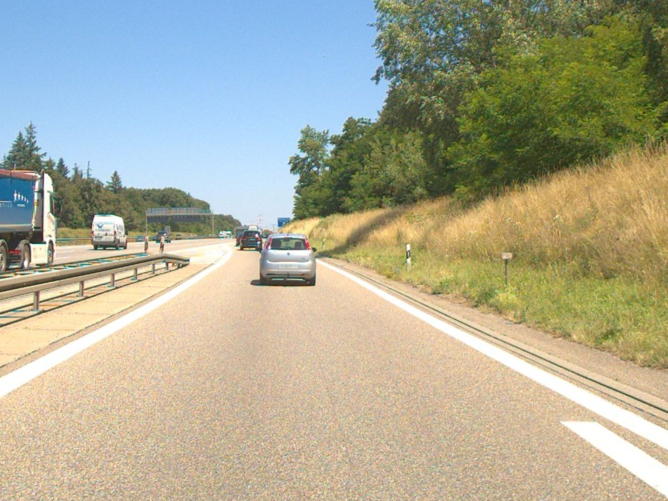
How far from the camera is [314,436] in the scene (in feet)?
23.5

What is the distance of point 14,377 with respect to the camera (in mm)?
9736

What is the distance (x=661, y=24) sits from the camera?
1482 inches

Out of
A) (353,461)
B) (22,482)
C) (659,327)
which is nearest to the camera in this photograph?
(22,482)

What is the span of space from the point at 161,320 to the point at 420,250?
944 inches

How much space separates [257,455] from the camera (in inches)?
258

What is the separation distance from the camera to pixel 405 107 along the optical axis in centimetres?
6237

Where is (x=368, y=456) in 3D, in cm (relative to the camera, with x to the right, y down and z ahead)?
(23, 134, 663)

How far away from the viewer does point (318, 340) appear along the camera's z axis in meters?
13.6

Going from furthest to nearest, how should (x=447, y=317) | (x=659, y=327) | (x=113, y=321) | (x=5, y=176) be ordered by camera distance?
(x=5, y=176) → (x=447, y=317) → (x=113, y=321) → (x=659, y=327)

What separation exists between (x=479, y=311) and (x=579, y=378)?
8.55 metres

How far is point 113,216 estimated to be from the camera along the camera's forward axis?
253 ft

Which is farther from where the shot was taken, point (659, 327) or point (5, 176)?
point (5, 176)

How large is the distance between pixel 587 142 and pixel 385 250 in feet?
45.1

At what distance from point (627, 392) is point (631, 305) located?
16.1 feet

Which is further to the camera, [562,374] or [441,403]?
[562,374]

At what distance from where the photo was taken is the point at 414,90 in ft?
192

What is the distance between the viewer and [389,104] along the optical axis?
61.2m

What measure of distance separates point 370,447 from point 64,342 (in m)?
7.08

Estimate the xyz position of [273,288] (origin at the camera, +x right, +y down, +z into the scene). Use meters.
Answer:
(-1.63, 0.99, 25.84)

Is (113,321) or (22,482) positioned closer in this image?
(22,482)

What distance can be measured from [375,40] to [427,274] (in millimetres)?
34909

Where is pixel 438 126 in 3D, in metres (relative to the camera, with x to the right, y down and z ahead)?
(6.68, -7.64, 62.47)
